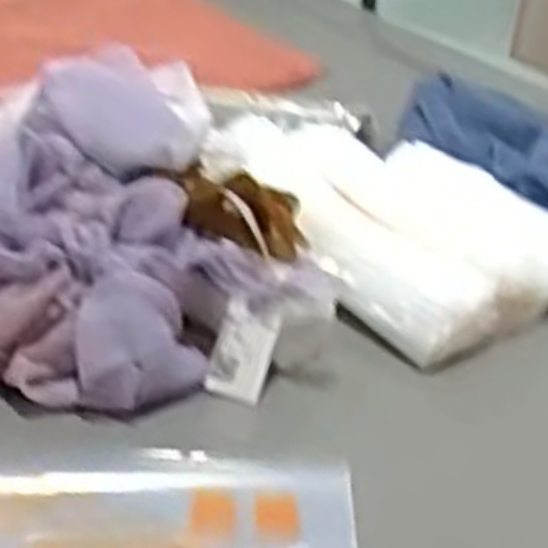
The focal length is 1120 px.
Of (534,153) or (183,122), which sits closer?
(183,122)

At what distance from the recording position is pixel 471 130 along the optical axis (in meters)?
1.134

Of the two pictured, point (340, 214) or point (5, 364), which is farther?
point (340, 214)

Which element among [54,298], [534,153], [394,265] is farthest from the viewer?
[534,153]

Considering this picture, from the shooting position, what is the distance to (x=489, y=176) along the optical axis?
1055mm

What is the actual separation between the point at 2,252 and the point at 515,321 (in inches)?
16.43

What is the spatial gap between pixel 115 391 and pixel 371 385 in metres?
0.216

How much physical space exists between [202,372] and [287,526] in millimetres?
155

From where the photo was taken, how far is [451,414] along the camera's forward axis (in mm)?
883

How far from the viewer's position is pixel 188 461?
0.767 m

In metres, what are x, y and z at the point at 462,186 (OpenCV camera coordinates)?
(0.173, -0.079, 1.018)

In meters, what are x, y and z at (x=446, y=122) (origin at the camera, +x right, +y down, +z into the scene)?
(0.177, -0.154, 1.147)

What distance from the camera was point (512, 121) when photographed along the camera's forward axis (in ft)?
3.755

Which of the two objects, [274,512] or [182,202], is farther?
[182,202]

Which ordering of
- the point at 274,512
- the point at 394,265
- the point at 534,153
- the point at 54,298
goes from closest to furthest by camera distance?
the point at 274,512 < the point at 54,298 < the point at 394,265 < the point at 534,153

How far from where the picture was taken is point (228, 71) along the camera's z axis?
1397 mm

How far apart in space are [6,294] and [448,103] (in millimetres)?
571

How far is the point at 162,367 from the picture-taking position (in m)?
0.790

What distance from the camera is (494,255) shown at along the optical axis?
89.6 cm

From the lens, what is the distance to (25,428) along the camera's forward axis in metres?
0.779

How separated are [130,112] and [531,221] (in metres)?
0.356

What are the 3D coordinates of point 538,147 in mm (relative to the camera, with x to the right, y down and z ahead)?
(259, -123, 1092)

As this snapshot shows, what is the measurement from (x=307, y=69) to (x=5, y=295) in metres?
0.773
